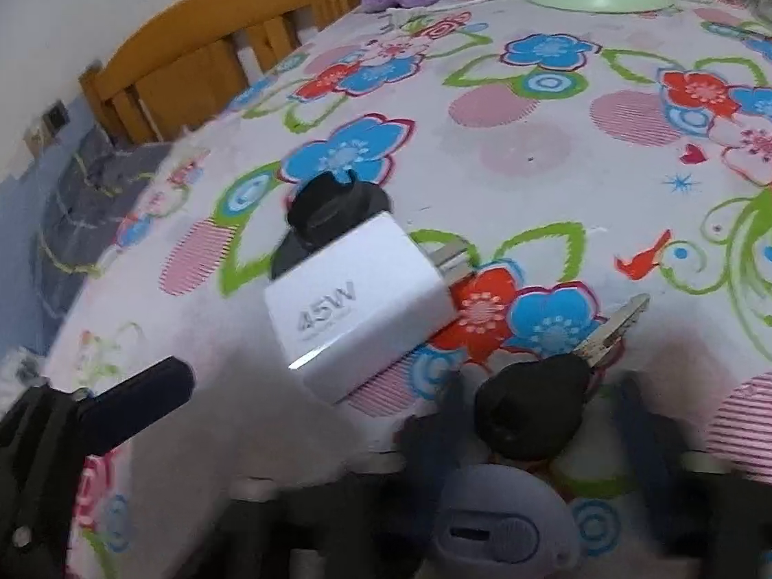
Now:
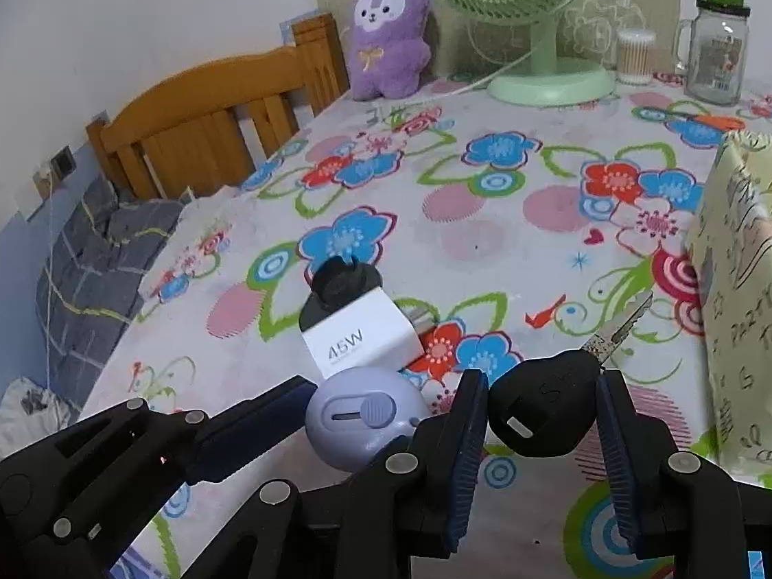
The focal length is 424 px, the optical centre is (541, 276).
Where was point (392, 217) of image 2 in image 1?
[408, 123]
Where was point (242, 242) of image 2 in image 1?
[217, 169]
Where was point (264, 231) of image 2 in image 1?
[244, 154]
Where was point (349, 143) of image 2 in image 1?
[357, 51]
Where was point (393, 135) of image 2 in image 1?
[412, 40]
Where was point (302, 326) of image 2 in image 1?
[273, 275]
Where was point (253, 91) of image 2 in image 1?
[251, 14]
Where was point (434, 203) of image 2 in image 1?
[465, 106]
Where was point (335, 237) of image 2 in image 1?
[330, 153]
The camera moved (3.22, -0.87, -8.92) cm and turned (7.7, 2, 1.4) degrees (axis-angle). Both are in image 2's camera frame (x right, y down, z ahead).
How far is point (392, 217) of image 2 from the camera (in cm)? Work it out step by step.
In image 1: (408, 123)
Lens distortion: too large to triangulate
Depth by eye ≈ 33.2 cm
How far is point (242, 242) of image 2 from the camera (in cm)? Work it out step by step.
In image 1: (217, 169)
Lens distortion: too large to triangulate
Depth by eye ≈ 32.5 cm
